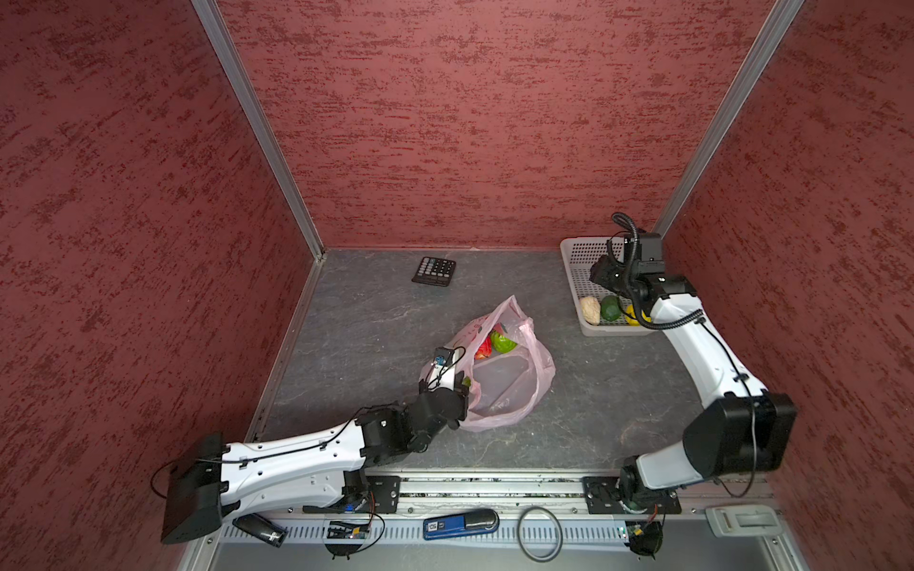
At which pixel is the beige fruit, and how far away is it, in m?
(591, 308), 1.009 m
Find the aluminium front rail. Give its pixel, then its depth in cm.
(401, 522), 73.0 cm
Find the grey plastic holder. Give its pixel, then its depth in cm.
(728, 520), 69.6 cm
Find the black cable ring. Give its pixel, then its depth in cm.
(553, 555), 67.8 cm
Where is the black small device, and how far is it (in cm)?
(258, 526), 68.7 cm
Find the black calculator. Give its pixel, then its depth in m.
(432, 270), 1.153 m
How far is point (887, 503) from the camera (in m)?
0.559
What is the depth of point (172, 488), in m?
0.459
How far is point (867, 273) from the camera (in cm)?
58.3
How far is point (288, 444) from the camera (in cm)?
48.2
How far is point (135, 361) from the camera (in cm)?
58.2
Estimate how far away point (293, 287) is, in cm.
110.9
